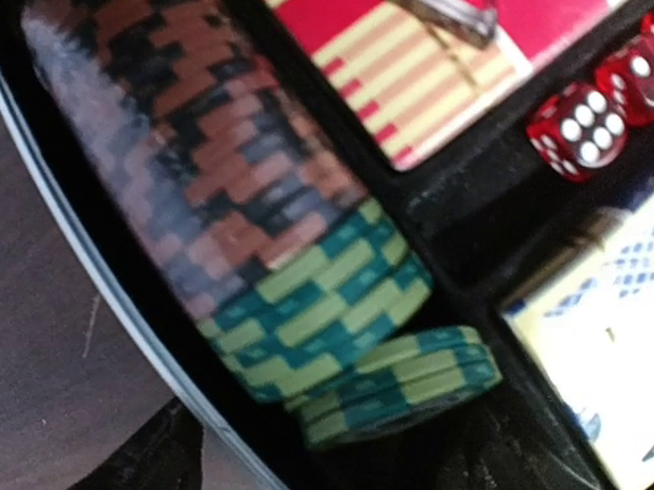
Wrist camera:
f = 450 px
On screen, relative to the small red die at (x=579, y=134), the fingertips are lower.
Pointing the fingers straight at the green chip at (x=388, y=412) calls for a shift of 1 cm right and 3 cm up.
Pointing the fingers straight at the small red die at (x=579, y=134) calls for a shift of 5 cm right and 7 cm up.
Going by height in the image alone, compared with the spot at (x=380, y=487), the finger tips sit higher.
